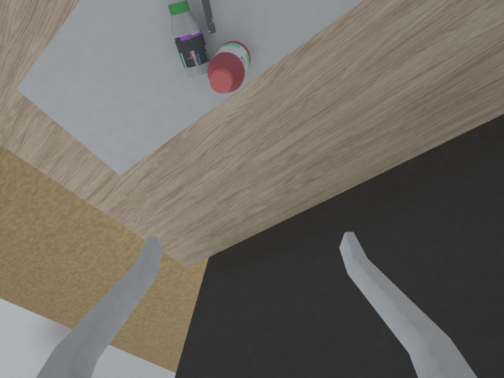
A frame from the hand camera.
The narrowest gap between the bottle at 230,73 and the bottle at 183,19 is 0.3 inches.
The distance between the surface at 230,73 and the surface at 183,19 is 4.6 inches.
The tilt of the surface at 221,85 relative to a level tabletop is 0 deg.
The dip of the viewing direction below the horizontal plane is 49 deg.
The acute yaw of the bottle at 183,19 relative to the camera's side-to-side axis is 77 deg.
